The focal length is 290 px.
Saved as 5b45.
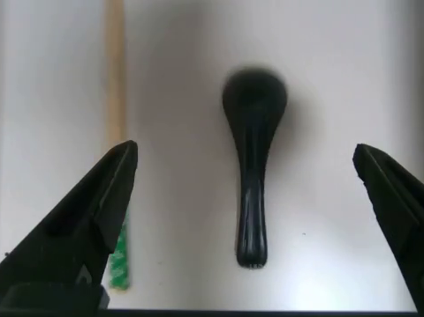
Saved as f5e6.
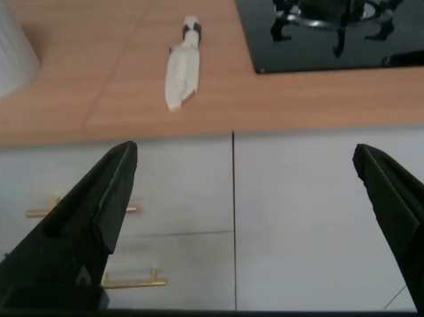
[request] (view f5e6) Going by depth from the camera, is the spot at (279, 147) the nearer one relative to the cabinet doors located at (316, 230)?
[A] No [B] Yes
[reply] [B]
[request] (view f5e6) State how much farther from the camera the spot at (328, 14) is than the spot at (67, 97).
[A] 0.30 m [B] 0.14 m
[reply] [B]
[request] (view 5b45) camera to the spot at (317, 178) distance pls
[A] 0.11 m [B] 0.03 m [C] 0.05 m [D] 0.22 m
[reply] [D]
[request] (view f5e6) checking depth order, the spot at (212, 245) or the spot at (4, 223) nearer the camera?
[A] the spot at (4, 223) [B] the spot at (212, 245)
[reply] [A]
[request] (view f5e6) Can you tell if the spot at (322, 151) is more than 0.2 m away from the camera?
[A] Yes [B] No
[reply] [A]
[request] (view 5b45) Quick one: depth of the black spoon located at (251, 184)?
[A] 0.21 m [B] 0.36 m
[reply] [A]
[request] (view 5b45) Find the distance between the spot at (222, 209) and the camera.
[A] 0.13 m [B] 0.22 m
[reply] [B]
